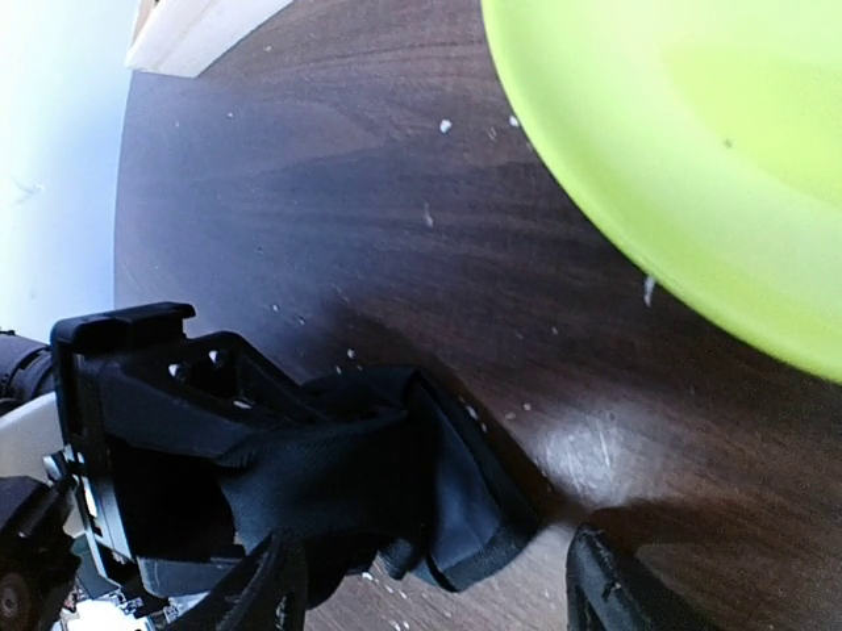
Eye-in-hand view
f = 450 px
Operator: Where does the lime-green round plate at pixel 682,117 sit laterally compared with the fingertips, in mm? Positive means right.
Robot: +45
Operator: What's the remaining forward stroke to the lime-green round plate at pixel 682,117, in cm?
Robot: 1.3
